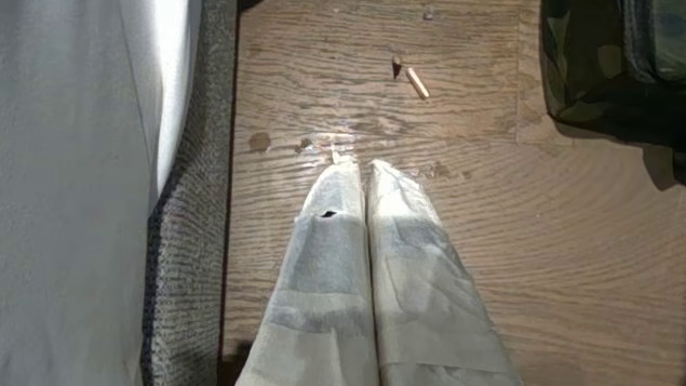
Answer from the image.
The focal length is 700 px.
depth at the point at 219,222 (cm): 49.0
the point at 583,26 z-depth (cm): 58.7
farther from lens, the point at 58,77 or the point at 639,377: point at 639,377
